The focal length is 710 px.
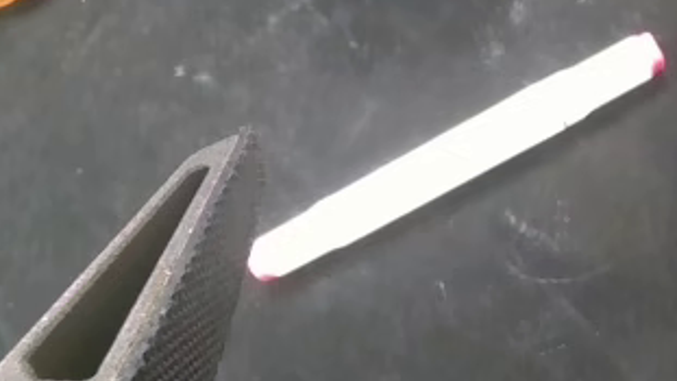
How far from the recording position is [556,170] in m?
0.229

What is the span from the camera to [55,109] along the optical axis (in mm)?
320

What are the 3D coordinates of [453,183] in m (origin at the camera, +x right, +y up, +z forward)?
(0.039, 0.002, 0.235)

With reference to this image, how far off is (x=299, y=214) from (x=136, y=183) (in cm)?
7.2

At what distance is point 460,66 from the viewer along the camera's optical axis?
0.250 meters

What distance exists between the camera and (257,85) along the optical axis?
0.925ft

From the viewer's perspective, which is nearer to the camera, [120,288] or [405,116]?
[120,288]

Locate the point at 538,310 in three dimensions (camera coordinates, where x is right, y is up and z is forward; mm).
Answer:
(65, -39, 222)

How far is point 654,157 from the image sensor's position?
21.6cm

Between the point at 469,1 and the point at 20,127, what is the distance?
0.647ft

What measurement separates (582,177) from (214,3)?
0.165m

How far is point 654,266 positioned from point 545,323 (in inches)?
1.54

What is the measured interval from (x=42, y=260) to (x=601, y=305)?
0.219 m

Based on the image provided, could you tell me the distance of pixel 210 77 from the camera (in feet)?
0.958

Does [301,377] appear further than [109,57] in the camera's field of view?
No

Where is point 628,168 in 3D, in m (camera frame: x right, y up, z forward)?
(0.094, 0.007, 0.219)

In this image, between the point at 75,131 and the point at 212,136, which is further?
the point at 75,131

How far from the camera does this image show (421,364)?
0.234 meters

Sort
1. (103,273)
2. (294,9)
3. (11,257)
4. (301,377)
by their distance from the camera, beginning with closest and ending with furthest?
(103,273) → (301,377) → (294,9) → (11,257)

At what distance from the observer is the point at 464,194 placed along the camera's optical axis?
0.240 meters

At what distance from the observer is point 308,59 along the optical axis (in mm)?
276

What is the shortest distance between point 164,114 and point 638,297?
19.4 centimetres

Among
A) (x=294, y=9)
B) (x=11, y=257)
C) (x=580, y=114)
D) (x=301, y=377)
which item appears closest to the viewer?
(x=580, y=114)
